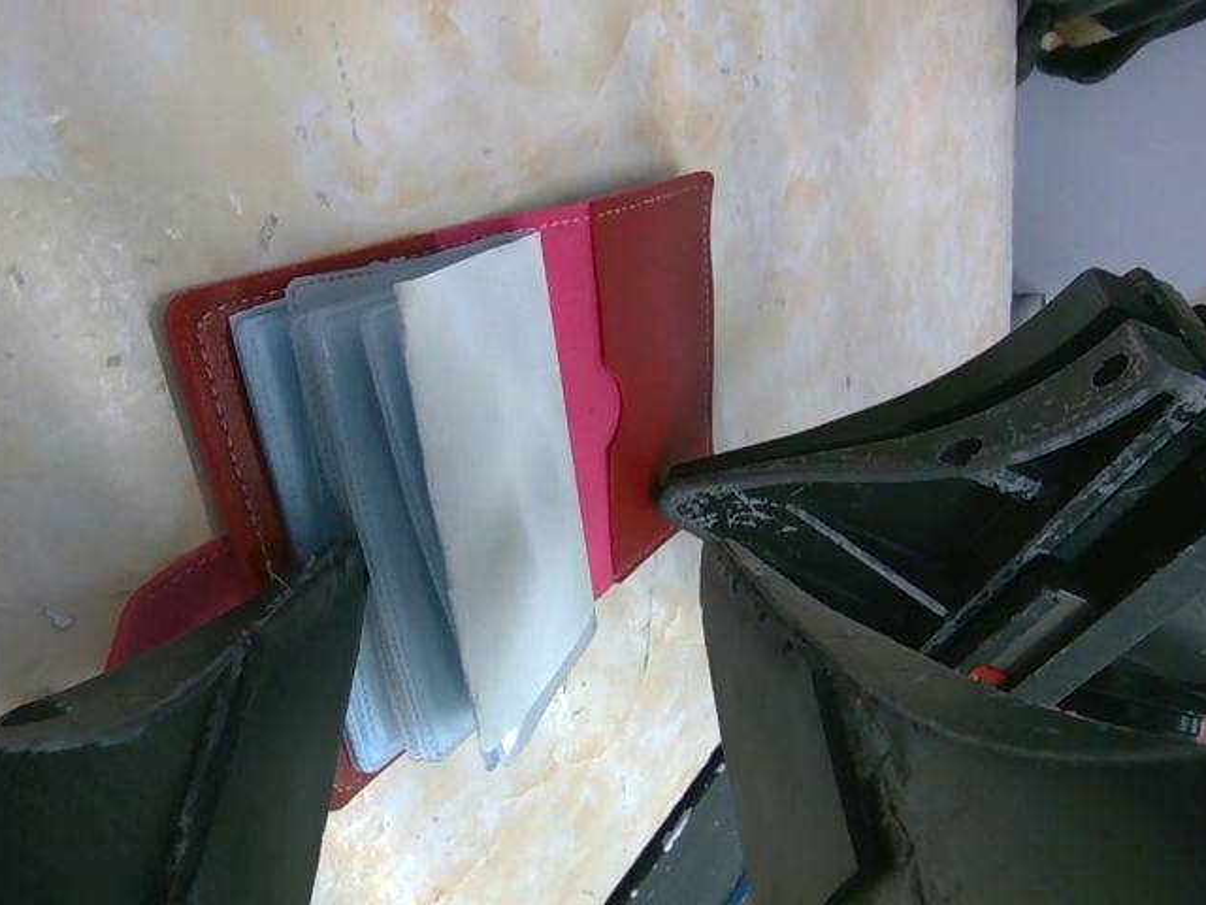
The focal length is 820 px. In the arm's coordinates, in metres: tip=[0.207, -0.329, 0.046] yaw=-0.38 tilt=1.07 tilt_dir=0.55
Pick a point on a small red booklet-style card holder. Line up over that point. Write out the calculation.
Small red booklet-style card holder: at (624, 240)
Going straight down, the gripper lands at: (494, 551)
Error right in the picture ≈ 0.059 m
Error up in the picture ≈ 0.067 m
Picture right, in the arm's axes = (cos(yaw), sin(yaw)) = (cos(-0.38), sin(-0.38)) = (0.929, -0.371)
Picture up, in the arm's axes = (-sin(yaw), cos(yaw)) = (0.371, 0.929)
Move = error right × picture right + error up × picture up = 0.059 × (0.929, -0.371) + 0.067 × (0.371, 0.929) = (0.080, 0.040) m
Target = tip + move = (0.207, -0.329) + (0.080, 0.040) = (0.287, -0.289) m
Length of the move = √(0.080² + 0.040²) = 0.089 m
Lined up before moving (within 0.02 m)? 0.089 ≥ 0.02, so no
